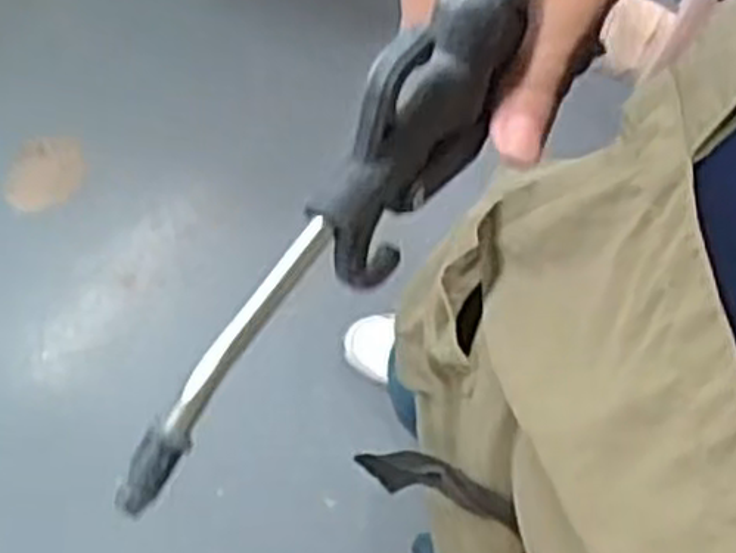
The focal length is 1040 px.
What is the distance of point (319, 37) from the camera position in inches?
53.57

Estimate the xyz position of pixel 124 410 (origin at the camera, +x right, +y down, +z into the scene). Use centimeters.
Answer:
(-30.6, 16.8, 131.1)

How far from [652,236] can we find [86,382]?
1.144 m

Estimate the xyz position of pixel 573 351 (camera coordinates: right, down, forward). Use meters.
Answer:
(0.052, 0.019, 0.269)

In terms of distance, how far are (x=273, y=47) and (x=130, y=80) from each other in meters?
0.192

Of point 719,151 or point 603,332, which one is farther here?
point 603,332

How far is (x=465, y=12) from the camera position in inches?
11.46

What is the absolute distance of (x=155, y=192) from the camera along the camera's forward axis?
1.303m

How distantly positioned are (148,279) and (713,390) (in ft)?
3.761

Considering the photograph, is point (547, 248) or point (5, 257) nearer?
point (547, 248)

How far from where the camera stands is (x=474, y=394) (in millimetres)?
460

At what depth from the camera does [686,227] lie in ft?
0.767

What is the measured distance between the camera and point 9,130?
4.313ft

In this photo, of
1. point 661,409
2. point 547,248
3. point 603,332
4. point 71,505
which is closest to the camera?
point 661,409

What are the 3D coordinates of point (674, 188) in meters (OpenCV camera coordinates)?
(0.069, -0.020, 0.239)

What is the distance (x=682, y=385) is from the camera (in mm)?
227

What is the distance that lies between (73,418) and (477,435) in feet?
3.098

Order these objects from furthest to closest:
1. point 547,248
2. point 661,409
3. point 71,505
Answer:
point 71,505
point 547,248
point 661,409

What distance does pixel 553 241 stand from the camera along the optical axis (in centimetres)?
29.1

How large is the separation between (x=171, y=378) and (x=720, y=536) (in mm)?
1156

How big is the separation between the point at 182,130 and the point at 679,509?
1.176m

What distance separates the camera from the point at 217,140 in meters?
1.331

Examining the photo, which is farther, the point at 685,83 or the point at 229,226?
the point at 229,226
